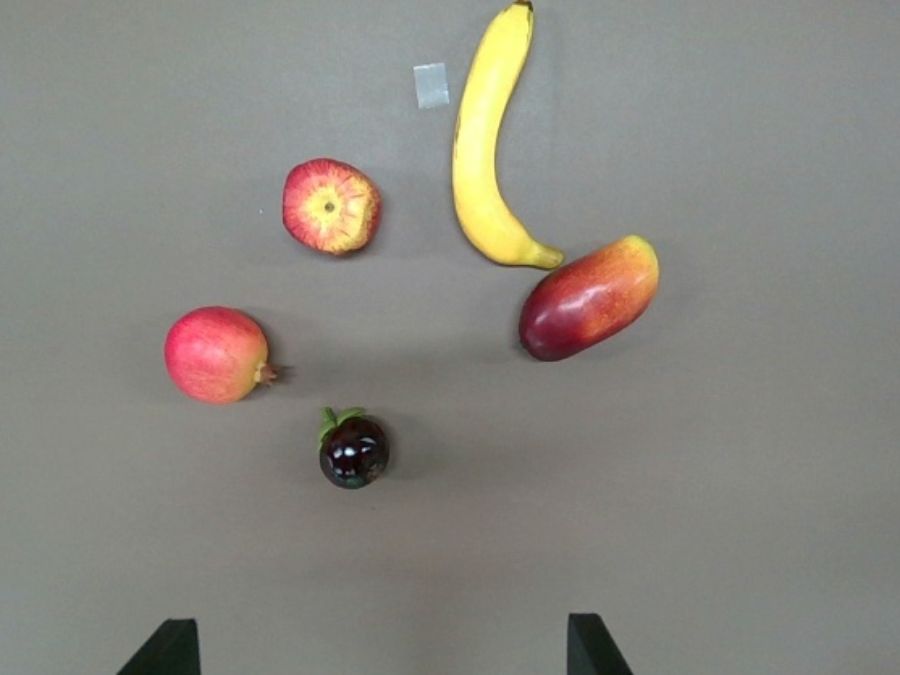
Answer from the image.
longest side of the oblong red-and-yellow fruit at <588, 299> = 11.5 cm.
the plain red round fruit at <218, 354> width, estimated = 7.9 cm.
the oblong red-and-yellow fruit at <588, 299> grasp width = 6.1 cm.
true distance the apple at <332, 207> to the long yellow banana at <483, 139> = 12.1 cm.
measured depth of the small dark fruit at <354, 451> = 50.4 cm.
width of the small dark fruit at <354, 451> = 5.7 cm.
